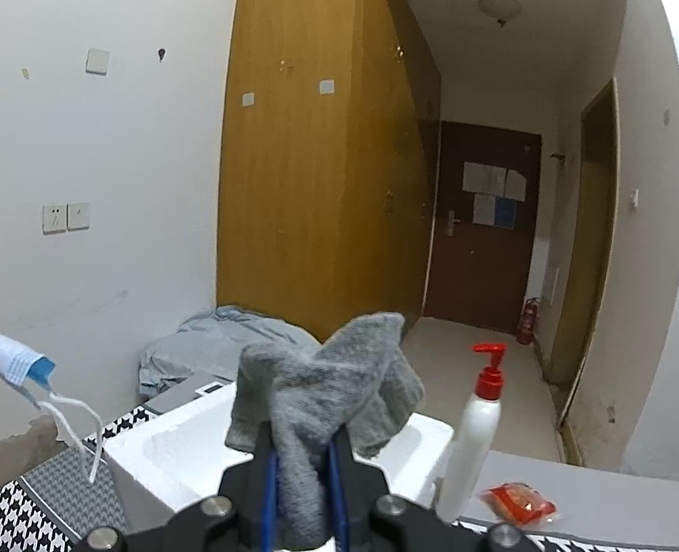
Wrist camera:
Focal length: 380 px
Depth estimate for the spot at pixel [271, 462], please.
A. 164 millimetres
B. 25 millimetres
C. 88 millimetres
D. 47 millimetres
C. 88 millimetres
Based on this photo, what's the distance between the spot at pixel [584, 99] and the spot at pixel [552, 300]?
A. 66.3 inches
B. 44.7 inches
A. 66.3 inches
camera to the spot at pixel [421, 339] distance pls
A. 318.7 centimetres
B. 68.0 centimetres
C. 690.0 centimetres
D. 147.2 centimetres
A. 318.7 centimetres
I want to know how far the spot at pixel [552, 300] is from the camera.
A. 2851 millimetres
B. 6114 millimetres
A. 2851 millimetres
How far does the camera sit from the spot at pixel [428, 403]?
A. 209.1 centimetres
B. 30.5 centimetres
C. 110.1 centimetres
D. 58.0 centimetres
A. 209.1 centimetres
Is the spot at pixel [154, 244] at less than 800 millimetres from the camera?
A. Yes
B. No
B. No
